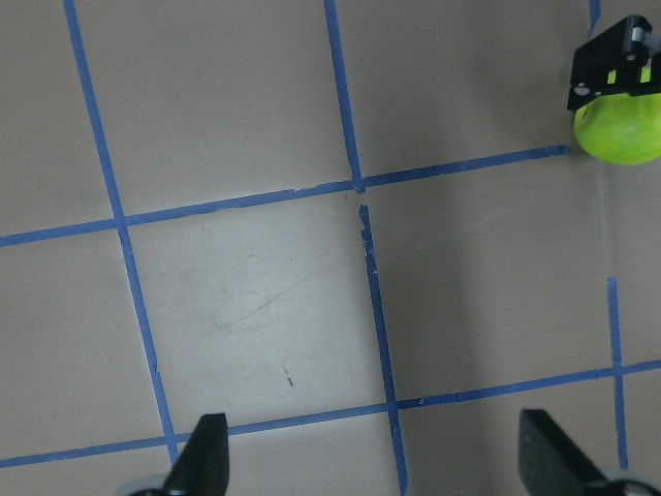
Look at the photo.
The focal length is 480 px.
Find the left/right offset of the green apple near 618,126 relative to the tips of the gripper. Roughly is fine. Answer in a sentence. The TCP must translate sideways to align with the green apple near 618,126, by 23 centimeters to the right.
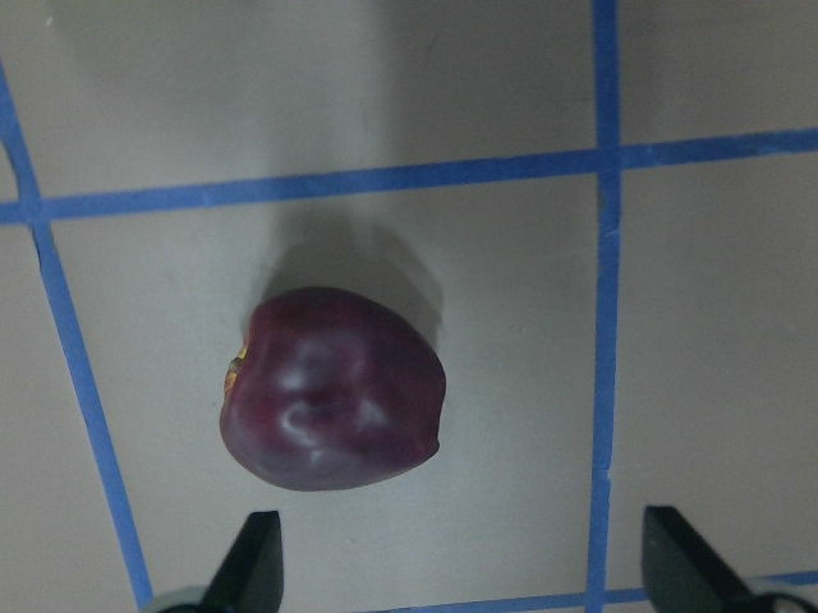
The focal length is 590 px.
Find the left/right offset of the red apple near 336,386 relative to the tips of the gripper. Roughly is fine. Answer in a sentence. The TCP must translate sideways to align with the red apple near 336,386, by 4 centimeters to the left.
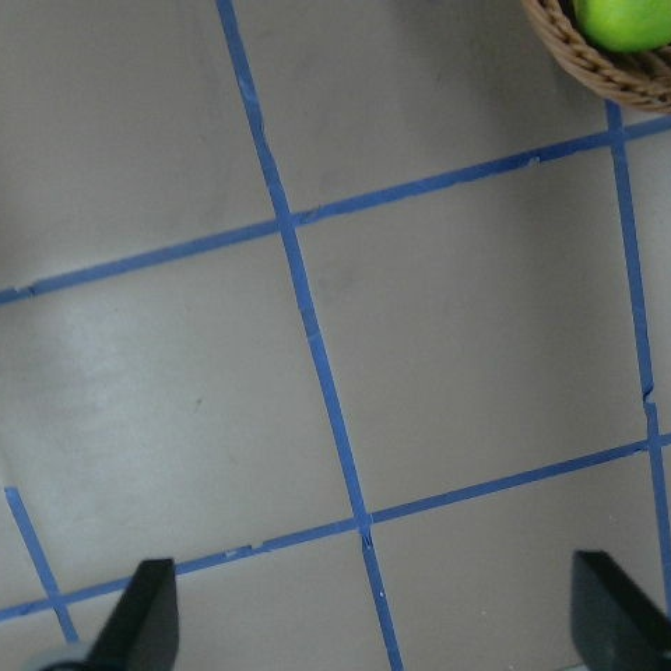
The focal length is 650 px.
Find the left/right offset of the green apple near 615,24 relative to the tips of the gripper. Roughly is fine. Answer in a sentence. The TCP must translate sideways to align with the green apple near 615,24, by 16 centimeters to the right.
